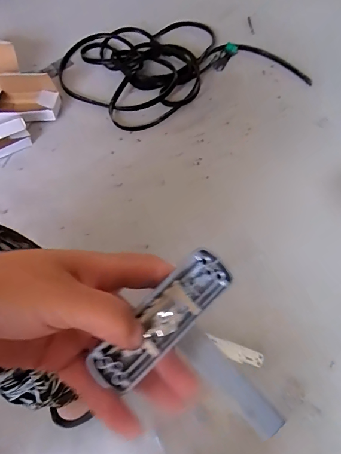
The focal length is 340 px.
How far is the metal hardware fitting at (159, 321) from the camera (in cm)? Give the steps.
Endpoints: (220, 261), (99, 383)
Physical size ≈ 10.5 cm
Apparent size = √((220 - 99)² + (383 - 261)²) = 172 px
Distance = focal length × physical size / apparent size = 340 × 10.5 / 172 = 20.8 cm
